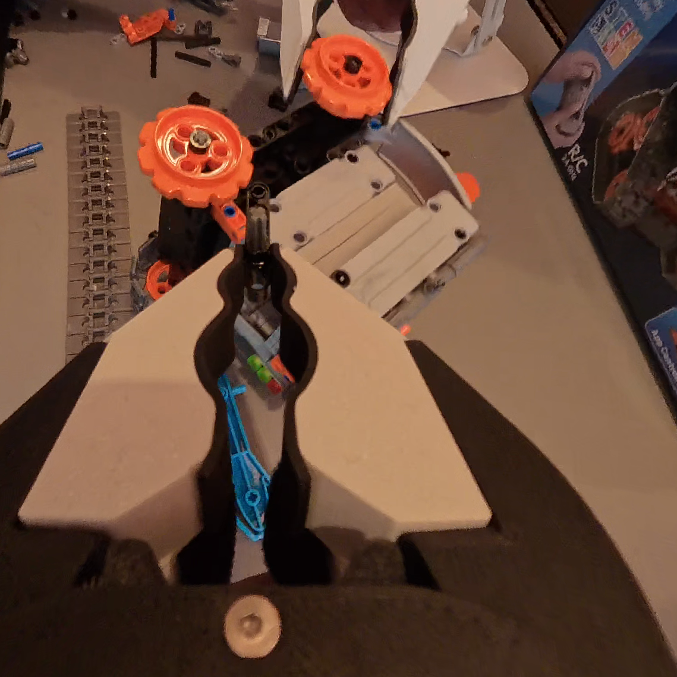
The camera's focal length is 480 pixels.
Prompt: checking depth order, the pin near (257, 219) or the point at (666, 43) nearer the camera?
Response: The pin near (257, 219), I think.

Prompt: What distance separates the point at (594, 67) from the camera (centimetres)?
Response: Depth: 37.1 centimetres.

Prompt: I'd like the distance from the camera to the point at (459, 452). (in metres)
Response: 0.079 metres, roughly.

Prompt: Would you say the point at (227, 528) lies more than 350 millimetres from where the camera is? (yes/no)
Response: No.

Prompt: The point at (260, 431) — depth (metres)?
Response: Maybe 0.267 metres.

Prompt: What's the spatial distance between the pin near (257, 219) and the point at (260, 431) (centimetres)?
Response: ~15.9 centimetres

